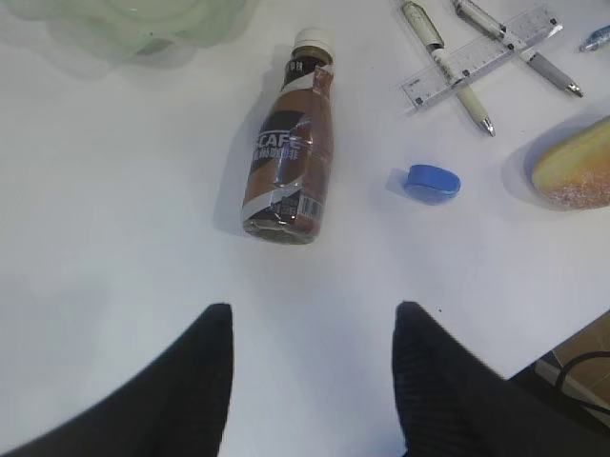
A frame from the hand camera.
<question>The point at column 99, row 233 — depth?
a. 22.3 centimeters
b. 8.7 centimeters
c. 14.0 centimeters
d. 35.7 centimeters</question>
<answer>d. 35.7 centimeters</answer>
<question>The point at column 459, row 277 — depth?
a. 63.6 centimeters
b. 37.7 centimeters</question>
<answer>b. 37.7 centimeters</answer>
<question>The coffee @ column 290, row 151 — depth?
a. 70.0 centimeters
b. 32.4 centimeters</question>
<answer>b. 32.4 centimeters</answer>
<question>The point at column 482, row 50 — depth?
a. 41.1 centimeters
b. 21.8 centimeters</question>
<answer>a. 41.1 centimeters</answer>
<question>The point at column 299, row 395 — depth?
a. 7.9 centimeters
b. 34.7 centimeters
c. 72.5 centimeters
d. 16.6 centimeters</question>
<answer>b. 34.7 centimeters</answer>
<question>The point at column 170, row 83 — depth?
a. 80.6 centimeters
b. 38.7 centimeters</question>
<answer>b. 38.7 centimeters</answer>
